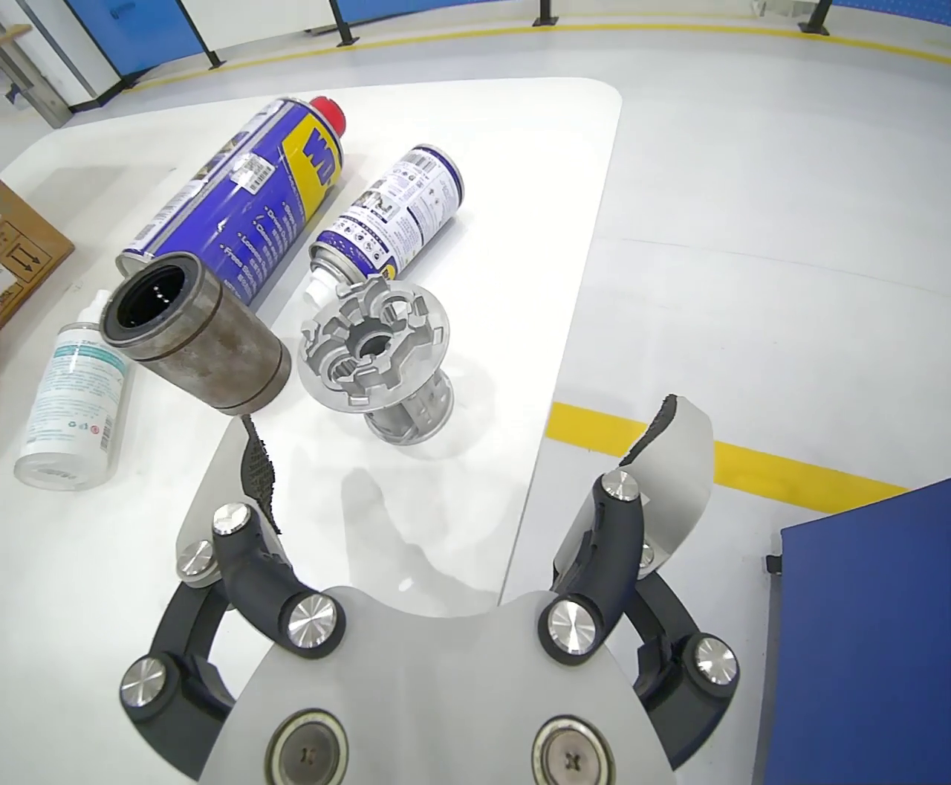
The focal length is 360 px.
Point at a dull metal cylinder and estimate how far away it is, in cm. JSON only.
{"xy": [196, 343], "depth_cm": 15.3}
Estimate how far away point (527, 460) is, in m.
0.155
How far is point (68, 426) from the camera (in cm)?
18.5
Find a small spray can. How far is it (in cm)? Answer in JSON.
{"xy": [394, 215], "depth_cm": 19.0}
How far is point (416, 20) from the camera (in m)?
2.244
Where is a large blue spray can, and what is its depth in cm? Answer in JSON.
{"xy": [246, 210], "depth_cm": 20.4}
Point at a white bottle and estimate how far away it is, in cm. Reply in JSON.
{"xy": [72, 401], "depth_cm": 19.1}
